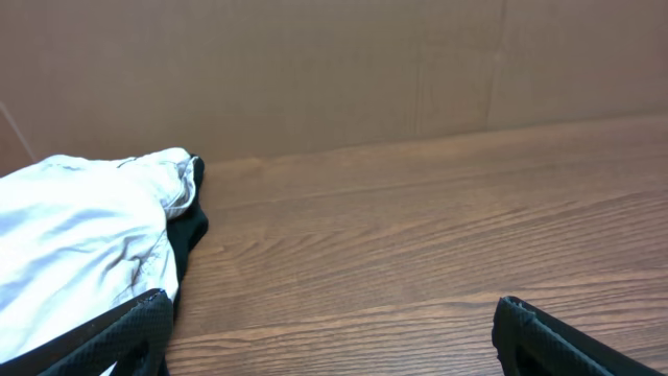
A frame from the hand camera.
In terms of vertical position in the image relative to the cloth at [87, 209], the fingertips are further down.
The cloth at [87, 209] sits 322mm from the gripper's fingertips.
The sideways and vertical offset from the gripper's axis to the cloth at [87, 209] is 234mm left and 84mm down.
